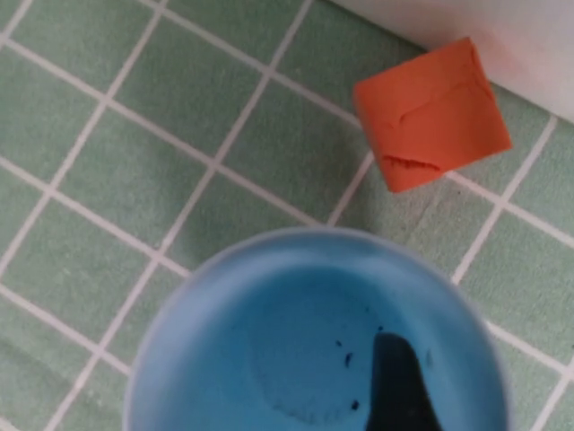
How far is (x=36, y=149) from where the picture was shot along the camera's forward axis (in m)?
0.229

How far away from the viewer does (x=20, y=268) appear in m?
0.224

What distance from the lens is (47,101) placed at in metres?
0.231

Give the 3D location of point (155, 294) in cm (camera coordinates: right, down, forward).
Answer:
(-5.0, 2.9, 22.0)

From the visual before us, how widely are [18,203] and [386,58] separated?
0.164 m

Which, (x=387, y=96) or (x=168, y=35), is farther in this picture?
(x=168, y=35)

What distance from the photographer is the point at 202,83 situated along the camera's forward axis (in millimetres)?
228

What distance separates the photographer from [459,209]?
218 millimetres

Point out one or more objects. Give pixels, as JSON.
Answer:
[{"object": "cup", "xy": [288, 333]}]

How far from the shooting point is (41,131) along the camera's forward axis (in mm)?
230

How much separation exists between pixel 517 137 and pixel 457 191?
1.26 inches

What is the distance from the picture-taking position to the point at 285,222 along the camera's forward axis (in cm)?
22.2

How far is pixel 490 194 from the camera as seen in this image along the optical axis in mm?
218

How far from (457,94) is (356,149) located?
48 millimetres

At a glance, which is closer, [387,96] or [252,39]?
[387,96]

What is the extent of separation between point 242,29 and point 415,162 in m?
0.097

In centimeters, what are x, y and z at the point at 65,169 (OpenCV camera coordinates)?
(-8.9, -2.2, 22.8)
